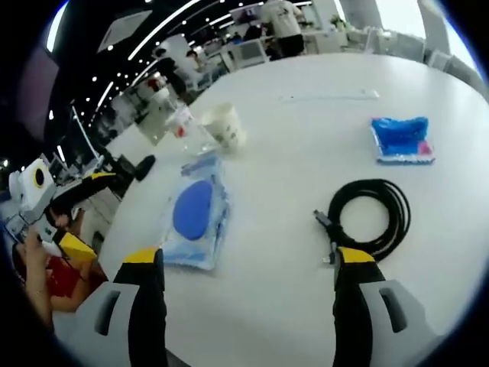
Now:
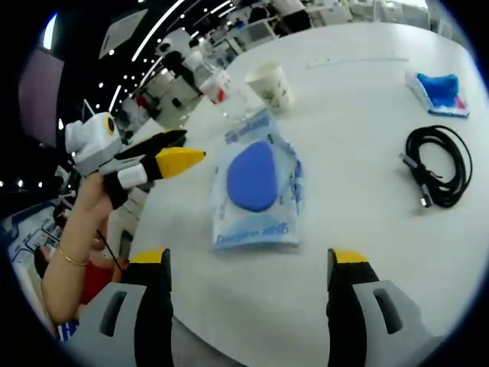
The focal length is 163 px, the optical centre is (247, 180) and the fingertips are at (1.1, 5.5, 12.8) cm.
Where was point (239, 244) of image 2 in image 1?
[173, 263]
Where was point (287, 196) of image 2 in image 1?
[211, 232]
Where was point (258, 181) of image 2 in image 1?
[195, 215]
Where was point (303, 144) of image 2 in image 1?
[242, 186]
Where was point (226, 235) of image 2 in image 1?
[166, 254]
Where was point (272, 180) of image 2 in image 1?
[205, 216]
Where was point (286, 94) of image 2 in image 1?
[236, 136]
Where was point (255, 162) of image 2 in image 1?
[197, 198]
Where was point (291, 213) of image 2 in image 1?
[210, 247]
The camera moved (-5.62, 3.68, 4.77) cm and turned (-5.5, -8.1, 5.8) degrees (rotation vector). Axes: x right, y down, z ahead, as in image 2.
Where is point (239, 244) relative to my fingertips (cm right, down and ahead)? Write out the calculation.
Match in image 1: (173, 263)
Lens distortion: too large to triangulate
Depth ~ 16.0 cm
Right of the camera ~ -0.9 cm
Down from the camera ~ 6.7 cm
From the fingertips = (right, down, depth) - fingertips = (-0.9, 6.7, 16.0) - (1.1, 5.5, 12.8) = (-2.0, 1.2, 3.2) cm
Would the fingertips close on that exact spot? no
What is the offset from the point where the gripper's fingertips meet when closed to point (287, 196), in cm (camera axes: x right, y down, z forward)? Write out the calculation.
Match in image 1: (211, 232)
Lens distortion: too large to triangulate
Depth ~ 17.4 cm
Right of the camera = (x - centre x) * depth / focal length = (287 - 247) * 17.4 / 163 = 4.3 cm
Down from the camera = (y - centre y) * depth / focal length = (196 - 180) * 17.4 / 163 = 1.7 cm
From the fingertips = (right, down, depth) - fingertips = (4.3, 1.7, 17.4) - (1.1, 5.5, 12.8) = (3.2, -3.8, 4.6) cm
Would the fingertips close on that exact spot? no
